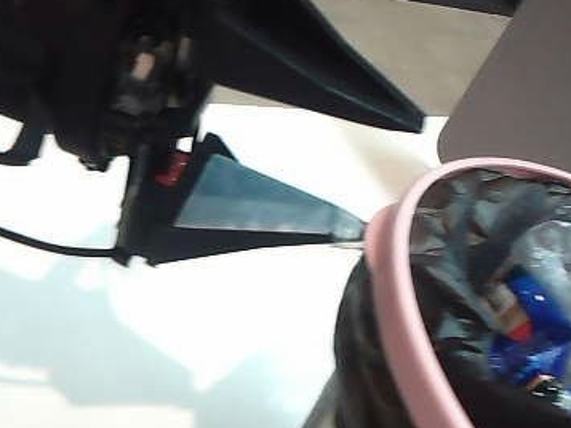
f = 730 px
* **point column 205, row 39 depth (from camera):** 21.6cm
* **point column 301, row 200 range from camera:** 28.9cm
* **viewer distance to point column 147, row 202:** 27.6cm
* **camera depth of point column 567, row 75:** 72.4cm
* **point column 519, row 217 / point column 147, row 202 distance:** 17.9cm
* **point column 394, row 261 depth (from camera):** 25.0cm
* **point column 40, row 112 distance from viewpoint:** 24.8cm
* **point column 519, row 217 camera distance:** 34.9cm
